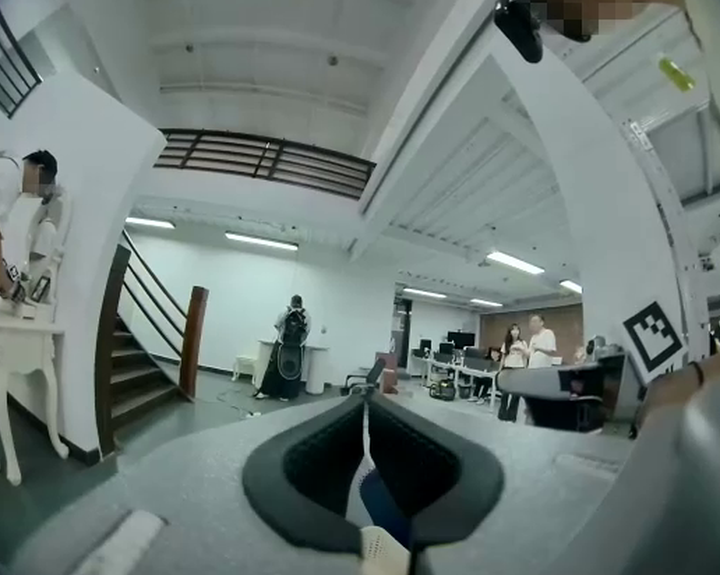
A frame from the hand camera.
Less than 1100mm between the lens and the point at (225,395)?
No.
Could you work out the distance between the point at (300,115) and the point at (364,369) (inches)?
About 228.6in, straight-line.
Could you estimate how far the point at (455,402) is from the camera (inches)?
Roughly 152.5in.
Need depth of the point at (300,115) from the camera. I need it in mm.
It's 4145mm away.
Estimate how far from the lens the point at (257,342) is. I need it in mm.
Approximately 3192mm.
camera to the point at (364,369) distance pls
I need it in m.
Estimated at 3.623m.
